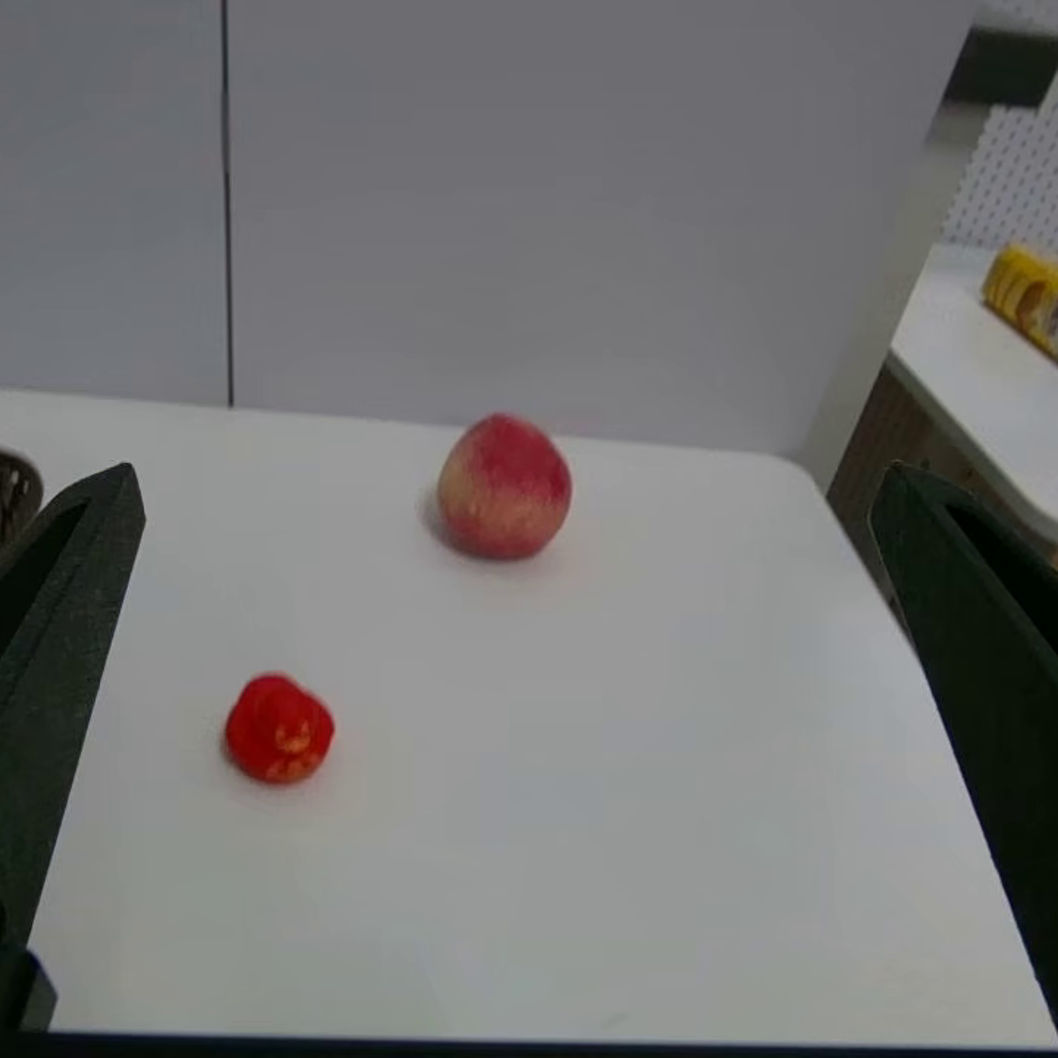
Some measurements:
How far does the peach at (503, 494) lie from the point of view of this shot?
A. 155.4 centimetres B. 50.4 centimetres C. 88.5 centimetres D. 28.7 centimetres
B.
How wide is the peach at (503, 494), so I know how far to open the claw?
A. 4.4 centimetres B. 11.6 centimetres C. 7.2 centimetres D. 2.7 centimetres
C.
